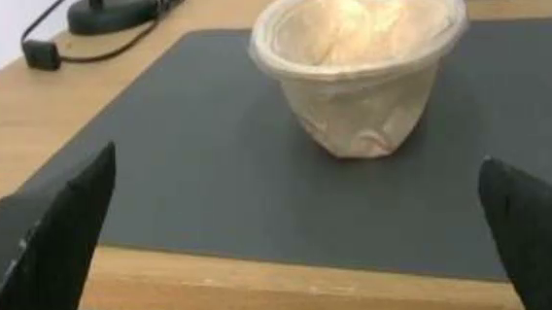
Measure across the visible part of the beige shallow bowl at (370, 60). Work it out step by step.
Physical size ≈ 13.4 cm
Endpoints: (267, 7), (429, 91)
Size in the image = sqrt((429 - 267)^2 + (91 - 7)^2) = 182 px
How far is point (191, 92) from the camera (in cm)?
47.7
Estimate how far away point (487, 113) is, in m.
0.376
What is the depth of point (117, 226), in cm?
31.9
